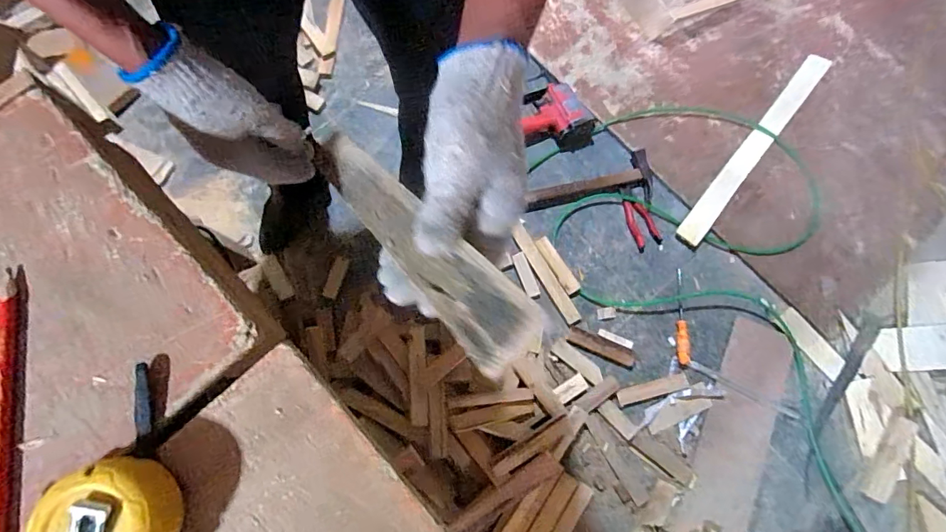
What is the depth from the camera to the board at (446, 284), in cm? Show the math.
Edges: (317, 146), (526, 355)
Actual size parallel to the image plane ≈ 21.8 cm
Size in pixels = √((526 - 317)² + (355 - 146)²) = 296 px
Focal length ≈ 450 px
Depth = focal length · actual size / size in pixels = 450 · 21.8 / 296 = 33.1 cm
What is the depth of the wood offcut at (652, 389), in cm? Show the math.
Edges: (616, 399), (687, 379)
Actual size parallel to the image plane ≈ 17.1 cm
Size in pixels = √((687 - 616)² + (399 - 379)²) = 74 px
Depth = focal length · actual size / size in pixels = 450 · 17.1 / 74 = 104.0 cm
